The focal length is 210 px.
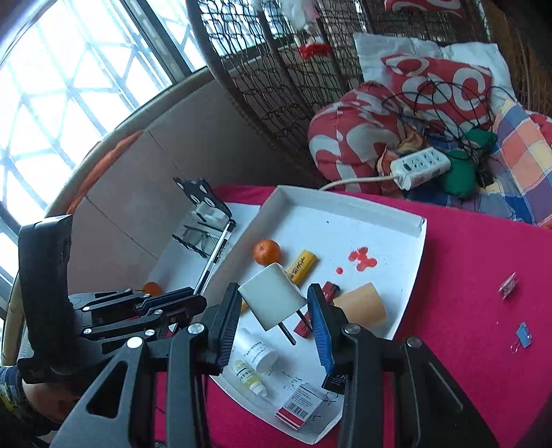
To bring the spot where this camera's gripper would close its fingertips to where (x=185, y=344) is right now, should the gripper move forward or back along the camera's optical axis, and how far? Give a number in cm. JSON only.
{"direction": "back", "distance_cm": 6.6}

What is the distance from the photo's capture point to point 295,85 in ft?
1.465

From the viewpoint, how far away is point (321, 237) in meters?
0.326

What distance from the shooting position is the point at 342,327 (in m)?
0.076

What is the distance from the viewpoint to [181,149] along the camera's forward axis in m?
0.460

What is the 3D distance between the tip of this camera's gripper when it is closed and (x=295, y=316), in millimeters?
162

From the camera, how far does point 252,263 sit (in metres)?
0.350

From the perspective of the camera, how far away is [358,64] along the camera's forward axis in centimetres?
50.2

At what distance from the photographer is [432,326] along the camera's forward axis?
187mm

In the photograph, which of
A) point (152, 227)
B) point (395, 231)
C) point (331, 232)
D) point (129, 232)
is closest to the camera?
point (395, 231)

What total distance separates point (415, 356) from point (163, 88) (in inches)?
31.82

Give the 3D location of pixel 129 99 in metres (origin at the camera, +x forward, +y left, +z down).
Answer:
(0.461, 0.463, -0.425)

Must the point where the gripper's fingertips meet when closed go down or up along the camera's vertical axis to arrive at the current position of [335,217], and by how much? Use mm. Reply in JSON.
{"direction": "up", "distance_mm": 61}

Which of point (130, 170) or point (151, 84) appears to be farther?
point (151, 84)

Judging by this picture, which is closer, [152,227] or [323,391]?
[323,391]

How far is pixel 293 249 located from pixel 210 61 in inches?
15.26

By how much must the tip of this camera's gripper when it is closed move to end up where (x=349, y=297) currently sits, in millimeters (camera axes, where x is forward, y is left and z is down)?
(86, -81, 34)

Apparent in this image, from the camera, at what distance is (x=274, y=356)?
9.21 inches

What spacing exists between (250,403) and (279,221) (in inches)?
11.66

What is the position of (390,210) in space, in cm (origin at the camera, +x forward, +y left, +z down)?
(26.2, -16.2, -3.1)

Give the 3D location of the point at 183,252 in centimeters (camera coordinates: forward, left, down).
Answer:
(43.8, 20.0, 4.4)

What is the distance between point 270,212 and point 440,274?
0.291 m

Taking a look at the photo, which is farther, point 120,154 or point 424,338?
point 120,154

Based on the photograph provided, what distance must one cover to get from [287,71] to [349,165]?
32.2 centimetres

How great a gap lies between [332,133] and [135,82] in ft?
2.130

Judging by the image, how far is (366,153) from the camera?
1.093ft

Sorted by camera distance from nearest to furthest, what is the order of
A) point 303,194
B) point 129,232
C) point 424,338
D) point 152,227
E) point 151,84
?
point 424,338 < point 303,194 < point 129,232 < point 152,227 < point 151,84
